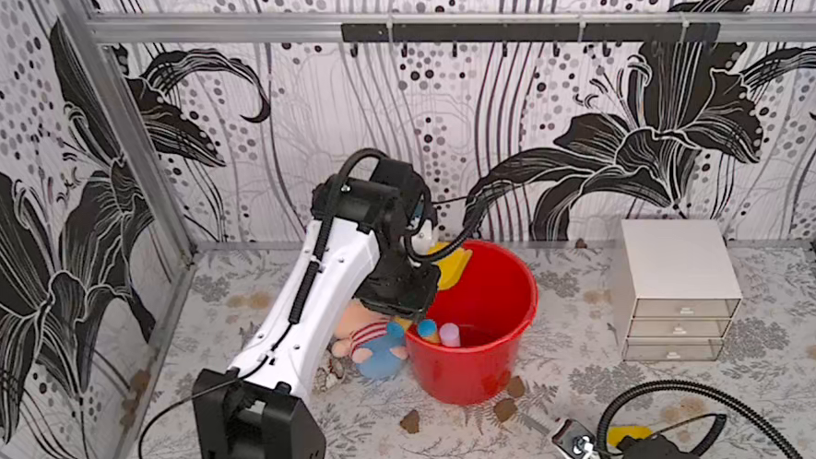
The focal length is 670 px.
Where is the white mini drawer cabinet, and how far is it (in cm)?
(677, 292), 97.2 cm
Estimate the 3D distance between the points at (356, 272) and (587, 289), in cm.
62.8
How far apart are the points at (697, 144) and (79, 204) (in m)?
0.949
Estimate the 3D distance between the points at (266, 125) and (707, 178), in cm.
74.9
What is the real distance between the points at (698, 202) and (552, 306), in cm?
33.5
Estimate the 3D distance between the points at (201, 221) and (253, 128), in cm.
23.9
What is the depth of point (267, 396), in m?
0.550
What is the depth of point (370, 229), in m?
0.632
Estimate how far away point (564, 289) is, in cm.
117.3
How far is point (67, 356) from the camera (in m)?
0.920
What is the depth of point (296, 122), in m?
1.076
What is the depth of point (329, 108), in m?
1.060
